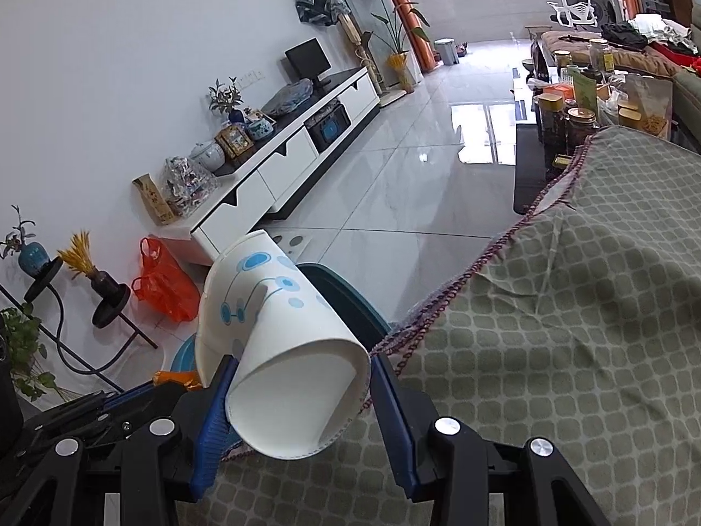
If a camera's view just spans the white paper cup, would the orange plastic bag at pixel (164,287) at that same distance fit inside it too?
no
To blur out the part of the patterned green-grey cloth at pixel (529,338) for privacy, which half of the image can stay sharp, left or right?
left
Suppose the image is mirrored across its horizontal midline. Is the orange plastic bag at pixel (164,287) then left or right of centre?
left
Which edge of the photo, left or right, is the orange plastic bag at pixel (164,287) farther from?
right
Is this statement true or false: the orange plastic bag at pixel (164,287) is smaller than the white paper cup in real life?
false
